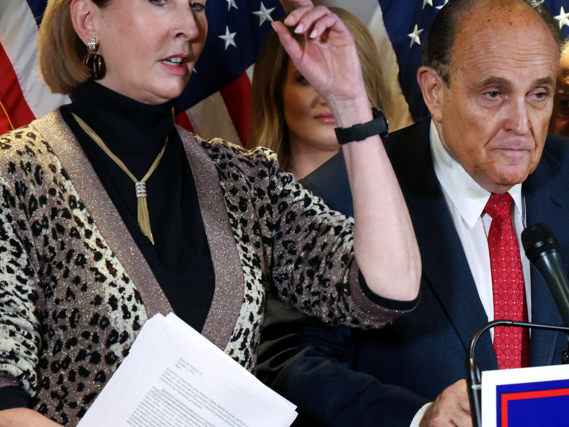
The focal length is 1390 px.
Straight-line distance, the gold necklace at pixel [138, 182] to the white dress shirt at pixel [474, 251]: 17 in.
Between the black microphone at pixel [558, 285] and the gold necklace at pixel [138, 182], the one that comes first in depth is the black microphone.
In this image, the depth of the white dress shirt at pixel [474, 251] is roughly 70 in.
